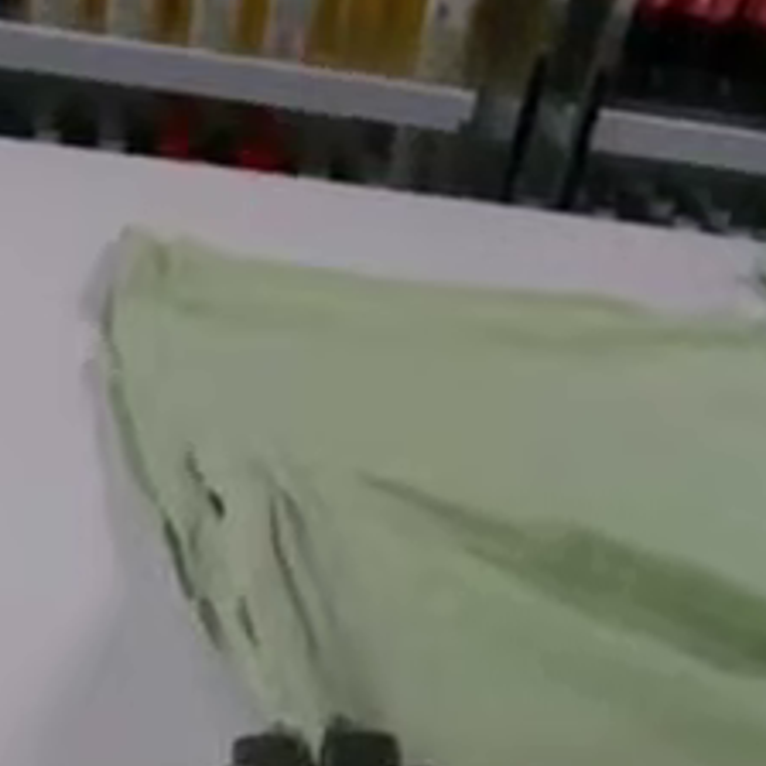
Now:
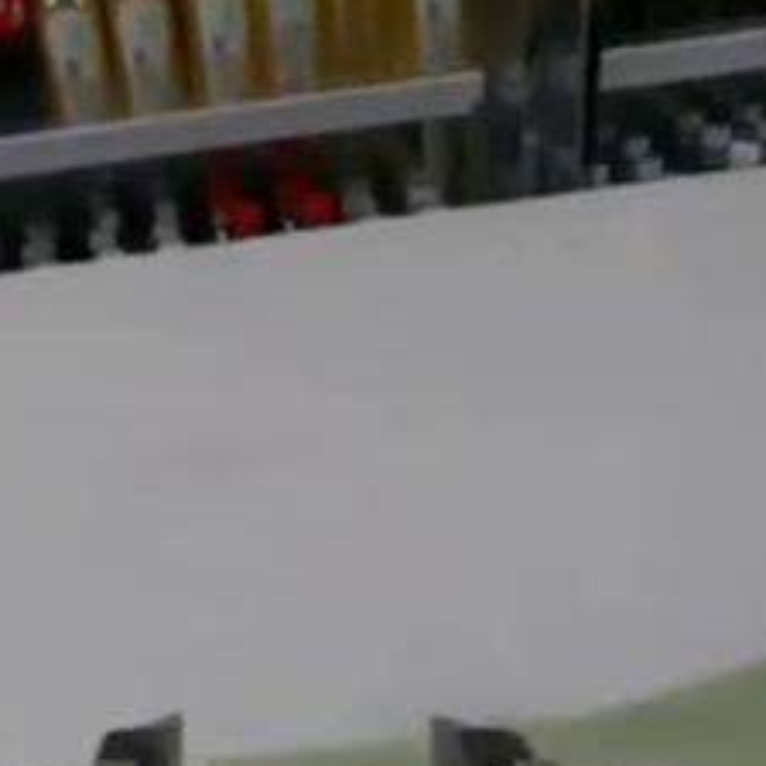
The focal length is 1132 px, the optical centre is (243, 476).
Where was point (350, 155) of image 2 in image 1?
[315, 146]
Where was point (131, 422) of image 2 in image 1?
[28, 316]
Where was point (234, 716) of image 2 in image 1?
[79, 704]
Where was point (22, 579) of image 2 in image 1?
out of view
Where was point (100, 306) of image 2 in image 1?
[23, 185]
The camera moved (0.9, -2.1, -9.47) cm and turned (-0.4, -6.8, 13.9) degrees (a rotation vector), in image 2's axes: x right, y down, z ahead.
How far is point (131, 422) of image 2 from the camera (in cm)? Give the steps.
In image 1: (28, 316)
Lens distortion: small
With the camera's turn undone = (28, 316) rotated by (0.4, 6.8, -13.9) degrees = (131, 350)
Shift in y = 350 - 422 = -72 px
Pixels from centre = 350 - 476 = -126 px
Depth = (focal length * move down - pixels from centre * move ahead) / shift = (1132 * (-2.1) - (-126) * (-9.47)) / (-72) = (-2377.2 - 1193.22) / (-72) = -3570.42 / (-72) = 49.6 cm
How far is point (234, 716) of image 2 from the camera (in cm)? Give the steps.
In image 1: (79, 704)
Lens distortion: small
With the camera's turn undone = (79, 704) rotated by (0.4, 6.8, -13.9) degrees = (271, 711)
Shift in x = 271 - 234 = 37 px
Pixels from centre = 271 - 243 = 28 px
Depth = (focal length * move right - pixels from centre * move ahead) / shift = (1132 * 0.9 - 28 * (-9.47)) / 37 = (1018.8 - (-265.16)) / 37 = 1283.96 / 37 = 34.7 cm
